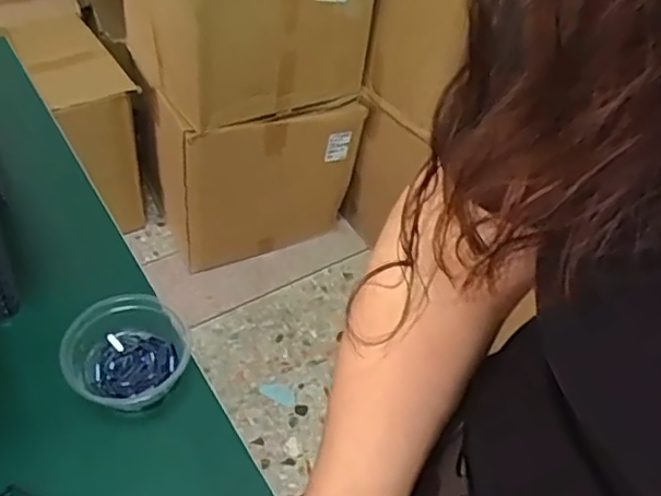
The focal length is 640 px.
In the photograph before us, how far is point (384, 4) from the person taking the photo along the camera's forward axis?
4.797 feet

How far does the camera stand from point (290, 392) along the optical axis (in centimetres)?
147.0

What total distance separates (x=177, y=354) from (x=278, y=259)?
3.907 ft

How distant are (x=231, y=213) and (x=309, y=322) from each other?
0.33 meters

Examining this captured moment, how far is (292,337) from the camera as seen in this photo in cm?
156.9

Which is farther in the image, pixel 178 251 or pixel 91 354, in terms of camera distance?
pixel 178 251

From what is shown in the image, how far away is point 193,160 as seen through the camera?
1378mm

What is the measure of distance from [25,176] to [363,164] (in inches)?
34.74

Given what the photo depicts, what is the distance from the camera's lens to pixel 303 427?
141.8 centimetres

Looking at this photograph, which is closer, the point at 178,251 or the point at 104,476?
the point at 104,476

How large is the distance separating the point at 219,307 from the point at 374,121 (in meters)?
0.61

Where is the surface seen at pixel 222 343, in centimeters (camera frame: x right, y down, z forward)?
(-26.3, 23.2, 155.0)

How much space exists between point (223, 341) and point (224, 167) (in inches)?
16.72

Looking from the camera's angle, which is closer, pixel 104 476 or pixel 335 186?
pixel 104 476

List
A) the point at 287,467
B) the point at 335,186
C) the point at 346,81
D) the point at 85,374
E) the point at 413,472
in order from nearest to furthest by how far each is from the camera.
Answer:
1. the point at 413,472
2. the point at 85,374
3. the point at 287,467
4. the point at 346,81
5. the point at 335,186

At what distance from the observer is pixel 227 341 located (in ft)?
5.10

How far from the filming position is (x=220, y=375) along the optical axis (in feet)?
4.83

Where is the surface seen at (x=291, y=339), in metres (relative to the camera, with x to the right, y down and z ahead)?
(-0.096, 0.222, 1.565)

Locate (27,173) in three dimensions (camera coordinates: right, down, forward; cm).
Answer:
(-51.7, -12.8, 107.2)

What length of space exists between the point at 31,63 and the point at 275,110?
651 mm

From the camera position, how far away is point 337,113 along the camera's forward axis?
1.56m

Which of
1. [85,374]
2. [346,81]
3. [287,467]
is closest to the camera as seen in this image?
[85,374]

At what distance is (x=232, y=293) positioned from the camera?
1.70 meters
